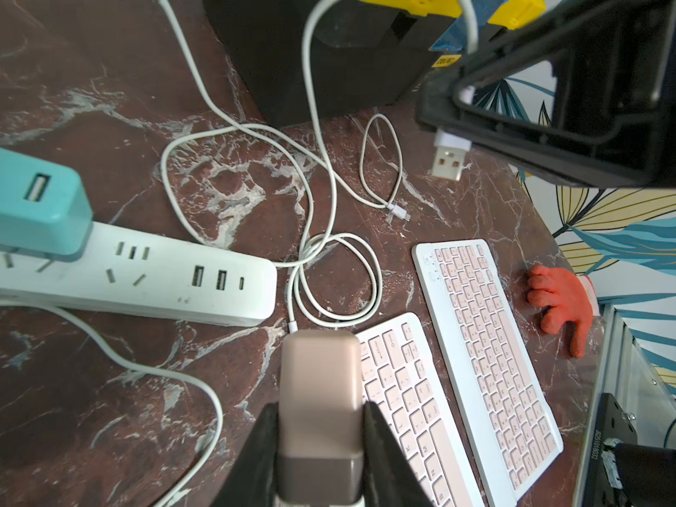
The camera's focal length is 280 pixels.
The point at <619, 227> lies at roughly 54.6 centimetres from the camera.
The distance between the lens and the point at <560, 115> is 12.5 centimetres.
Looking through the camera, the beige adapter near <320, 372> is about 8.7 centimetres away.
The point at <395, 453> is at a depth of 7.1 centimetres.
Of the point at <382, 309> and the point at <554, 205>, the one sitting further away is the point at <554, 205>.
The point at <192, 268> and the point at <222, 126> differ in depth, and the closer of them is the point at <192, 268>.
